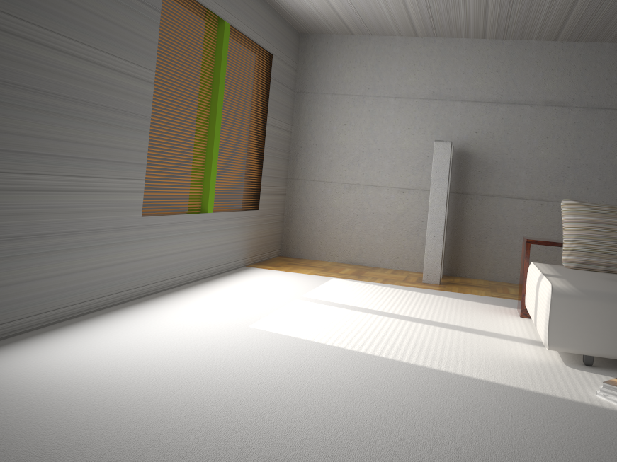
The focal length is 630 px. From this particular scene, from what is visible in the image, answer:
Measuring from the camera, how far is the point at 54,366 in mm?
3340

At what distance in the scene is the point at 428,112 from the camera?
26.9 feet

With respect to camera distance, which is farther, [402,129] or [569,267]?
[402,129]

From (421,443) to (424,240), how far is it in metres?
5.74

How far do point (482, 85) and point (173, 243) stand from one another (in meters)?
4.67

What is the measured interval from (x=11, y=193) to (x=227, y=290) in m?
2.56

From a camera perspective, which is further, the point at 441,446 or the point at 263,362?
the point at 263,362

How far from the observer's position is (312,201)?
8.68 metres

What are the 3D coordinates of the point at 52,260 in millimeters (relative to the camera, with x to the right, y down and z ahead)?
(-1622, 183, 4050)

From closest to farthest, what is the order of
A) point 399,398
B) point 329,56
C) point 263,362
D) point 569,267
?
point 399,398
point 263,362
point 569,267
point 329,56

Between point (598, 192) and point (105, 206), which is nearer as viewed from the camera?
point (105, 206)

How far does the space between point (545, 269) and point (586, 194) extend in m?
3.21

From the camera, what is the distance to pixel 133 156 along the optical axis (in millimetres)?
4810

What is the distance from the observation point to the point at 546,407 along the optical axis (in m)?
3.31

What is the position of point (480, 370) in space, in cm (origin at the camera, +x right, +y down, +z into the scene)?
(106, 85, 391)

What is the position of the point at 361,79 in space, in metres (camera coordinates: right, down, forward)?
(0.73, -2.07, 8.41)

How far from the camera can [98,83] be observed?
14.0ft

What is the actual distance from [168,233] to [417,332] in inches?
90.4

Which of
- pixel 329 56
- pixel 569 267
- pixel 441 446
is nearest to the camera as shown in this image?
pixel 441 446

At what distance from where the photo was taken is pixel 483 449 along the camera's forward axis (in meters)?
2.72

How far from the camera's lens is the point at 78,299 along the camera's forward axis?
4.39 meters

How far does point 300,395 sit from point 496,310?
3.32 metres

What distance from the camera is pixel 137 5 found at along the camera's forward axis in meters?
4.58
